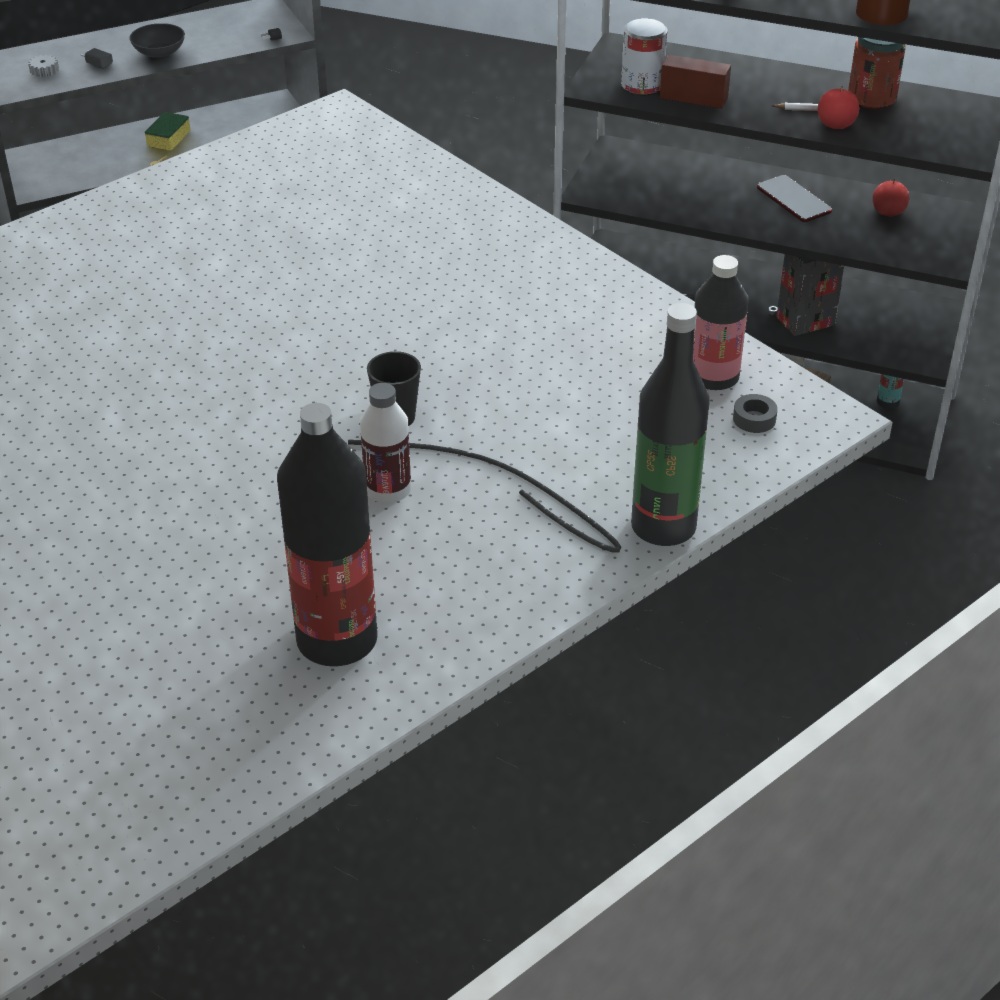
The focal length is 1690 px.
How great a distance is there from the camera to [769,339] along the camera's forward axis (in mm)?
3105

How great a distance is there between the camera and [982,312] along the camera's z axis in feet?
11.670

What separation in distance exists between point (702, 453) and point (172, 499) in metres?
0.625

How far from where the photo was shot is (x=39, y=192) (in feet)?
11.367

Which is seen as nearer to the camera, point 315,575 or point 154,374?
point 315,575

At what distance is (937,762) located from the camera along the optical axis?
1698 mm

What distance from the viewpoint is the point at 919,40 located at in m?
2.634

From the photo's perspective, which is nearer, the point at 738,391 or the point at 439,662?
the point at 439,662

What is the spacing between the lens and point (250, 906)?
8.073ft

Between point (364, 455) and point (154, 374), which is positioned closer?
point (364, 455)

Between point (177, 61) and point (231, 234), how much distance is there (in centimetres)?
115.1

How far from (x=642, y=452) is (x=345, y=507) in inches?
14.87

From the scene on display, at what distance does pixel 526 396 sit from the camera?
2.139 metres

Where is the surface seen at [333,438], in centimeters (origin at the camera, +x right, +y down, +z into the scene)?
(-16.1, -6.0, 163.5)

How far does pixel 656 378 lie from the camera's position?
1.810 m

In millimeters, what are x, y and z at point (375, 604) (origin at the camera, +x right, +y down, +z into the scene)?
(-133, 112, 1807)

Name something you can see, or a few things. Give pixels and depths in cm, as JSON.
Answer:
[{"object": "bottle", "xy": [327, 543], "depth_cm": 167.7}]

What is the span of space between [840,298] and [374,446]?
152.7 centimetres
